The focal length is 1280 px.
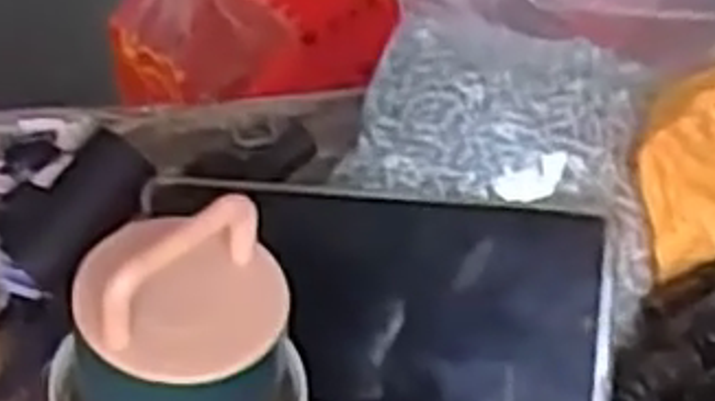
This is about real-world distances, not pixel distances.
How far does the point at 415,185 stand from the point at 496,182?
28mm

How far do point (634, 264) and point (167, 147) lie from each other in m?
0.188

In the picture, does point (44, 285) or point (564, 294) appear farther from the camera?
point (44, 285)

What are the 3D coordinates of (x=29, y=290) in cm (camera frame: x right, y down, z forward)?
(-12.2, 3.4, 46.8)

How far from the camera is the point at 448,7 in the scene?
482mm

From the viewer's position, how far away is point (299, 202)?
45.5 centimetres

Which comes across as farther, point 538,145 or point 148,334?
point 538,145

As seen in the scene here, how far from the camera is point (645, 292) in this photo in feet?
1.536

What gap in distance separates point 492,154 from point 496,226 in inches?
0.99

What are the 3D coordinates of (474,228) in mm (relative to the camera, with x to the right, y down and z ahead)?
(39, 10, 439)

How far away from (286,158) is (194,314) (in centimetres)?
16.1

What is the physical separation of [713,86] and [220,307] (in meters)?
0.166

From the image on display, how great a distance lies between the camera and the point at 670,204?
0.452m

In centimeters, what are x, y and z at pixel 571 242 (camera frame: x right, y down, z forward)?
(6.9, 1.3, 43.0)

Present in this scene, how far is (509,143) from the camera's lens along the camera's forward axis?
0.443m

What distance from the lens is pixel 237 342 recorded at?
34.7 centimetres

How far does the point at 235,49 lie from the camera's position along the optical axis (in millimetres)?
843

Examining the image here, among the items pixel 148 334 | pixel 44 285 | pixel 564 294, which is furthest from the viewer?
pixel 44 285

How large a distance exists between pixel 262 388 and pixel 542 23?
195 millimetres

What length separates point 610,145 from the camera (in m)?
0.451

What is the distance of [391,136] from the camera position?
463 mm

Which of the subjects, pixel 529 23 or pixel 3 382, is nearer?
pixel 3 382

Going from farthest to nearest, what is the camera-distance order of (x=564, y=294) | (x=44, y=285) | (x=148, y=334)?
(x=44, y=285)
(x=564, y=294)
(x=148, y=334)
